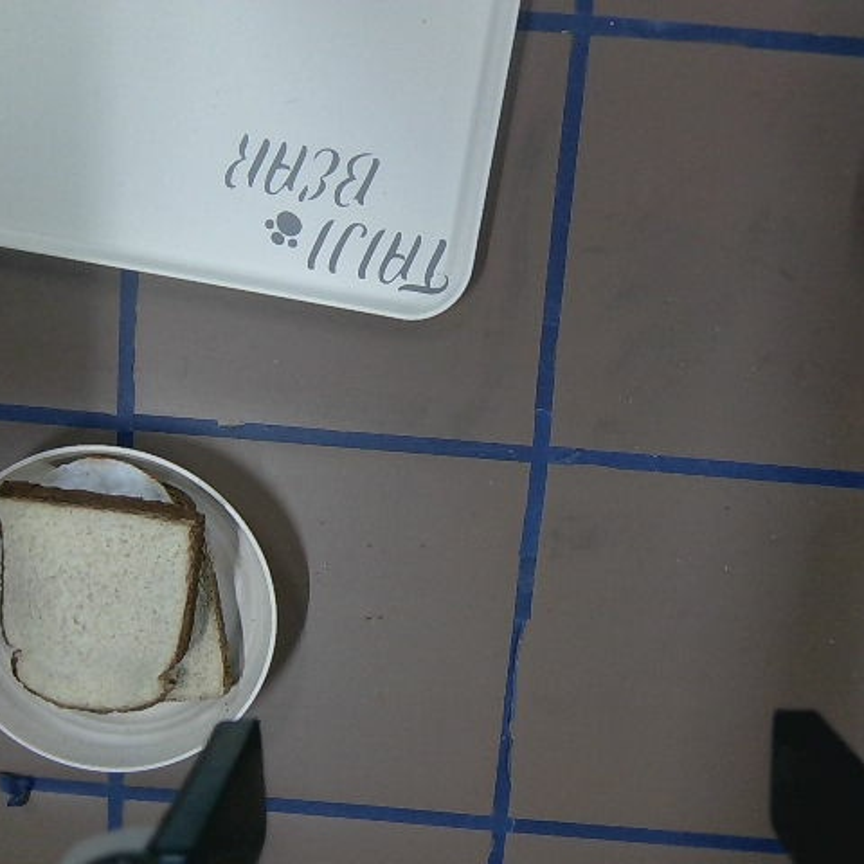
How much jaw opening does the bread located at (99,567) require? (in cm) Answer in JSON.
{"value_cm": 10.8}
